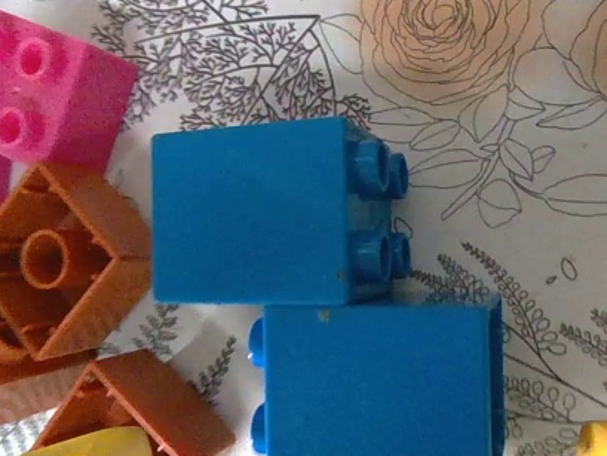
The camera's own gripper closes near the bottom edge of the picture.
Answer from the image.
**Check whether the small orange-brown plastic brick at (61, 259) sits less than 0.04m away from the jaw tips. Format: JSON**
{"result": false}

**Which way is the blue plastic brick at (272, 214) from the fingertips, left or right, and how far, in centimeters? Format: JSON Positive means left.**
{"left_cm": 1.6}

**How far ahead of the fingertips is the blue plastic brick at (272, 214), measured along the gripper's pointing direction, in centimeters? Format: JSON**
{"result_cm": 2.3}

